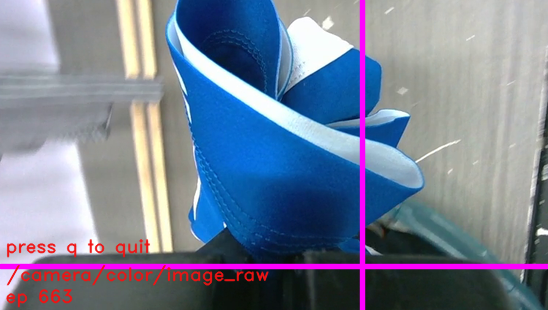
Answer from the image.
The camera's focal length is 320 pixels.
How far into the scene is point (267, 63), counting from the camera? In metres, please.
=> The camera is 0.113 meters from point (267, 63).
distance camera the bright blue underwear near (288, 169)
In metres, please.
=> Its depth is about 0.076 meters.
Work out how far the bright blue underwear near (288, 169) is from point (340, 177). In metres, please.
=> Around 0.013 meters, point to point.
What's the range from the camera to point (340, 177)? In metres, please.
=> I'd estimate 0.076 meters.
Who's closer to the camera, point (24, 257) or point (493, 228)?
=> The closer one is point (493, 228).
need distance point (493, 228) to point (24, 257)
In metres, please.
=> 0.730 meters
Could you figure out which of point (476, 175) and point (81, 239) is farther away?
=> It's point (81, 239).
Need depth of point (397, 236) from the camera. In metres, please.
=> Estimated at 0.285 meters.
